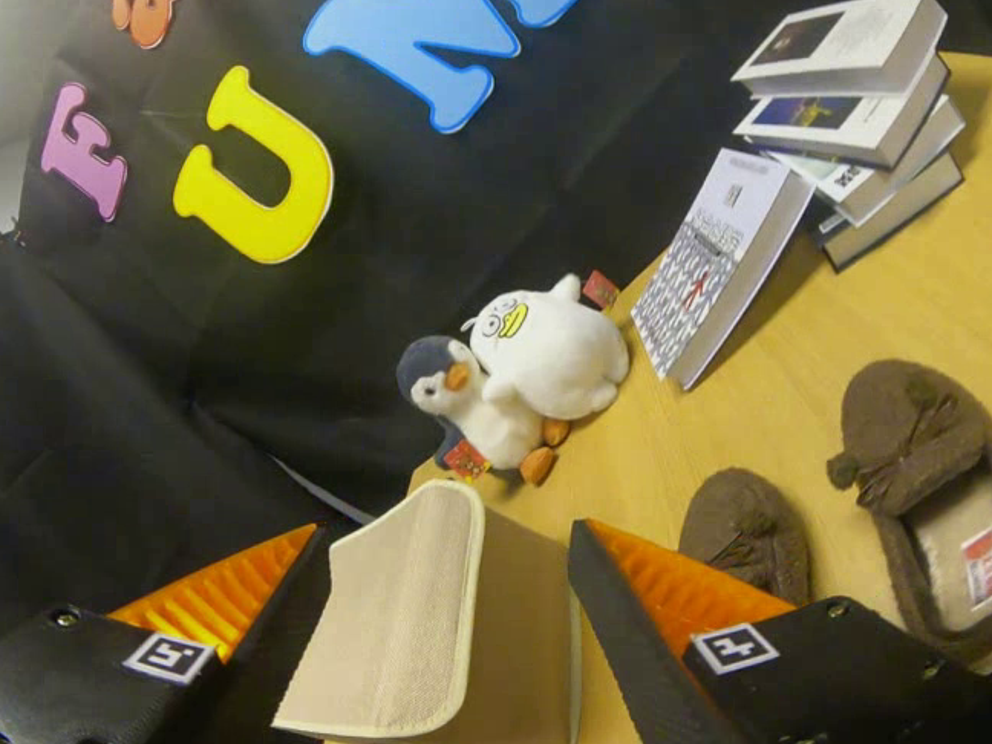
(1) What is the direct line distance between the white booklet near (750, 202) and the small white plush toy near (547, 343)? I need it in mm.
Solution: 276
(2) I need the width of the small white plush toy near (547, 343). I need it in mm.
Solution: 162
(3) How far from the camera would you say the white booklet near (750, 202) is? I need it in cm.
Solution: 38.8
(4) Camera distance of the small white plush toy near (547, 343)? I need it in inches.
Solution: 21.5
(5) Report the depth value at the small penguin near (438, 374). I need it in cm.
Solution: 56.6
